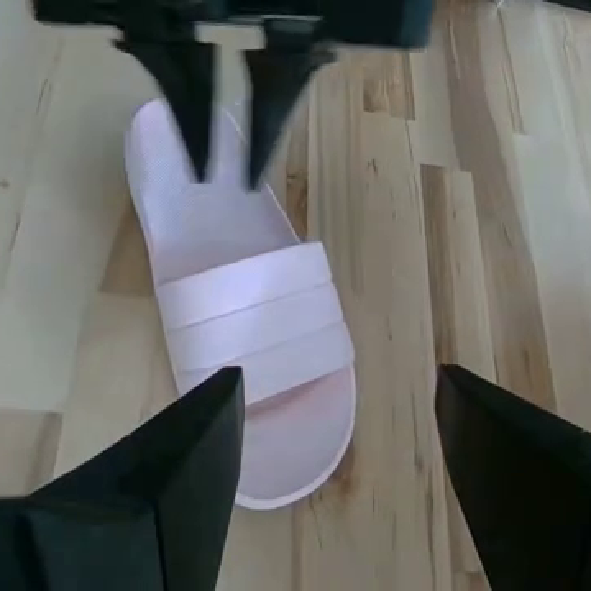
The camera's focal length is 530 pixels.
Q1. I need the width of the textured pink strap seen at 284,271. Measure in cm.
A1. 2 cm

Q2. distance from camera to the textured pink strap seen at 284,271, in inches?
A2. 11 in

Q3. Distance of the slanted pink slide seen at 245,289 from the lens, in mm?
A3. 262 mm

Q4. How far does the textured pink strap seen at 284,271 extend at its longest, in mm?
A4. 87 mm

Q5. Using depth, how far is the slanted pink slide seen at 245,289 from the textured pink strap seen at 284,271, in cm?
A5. 2 cm

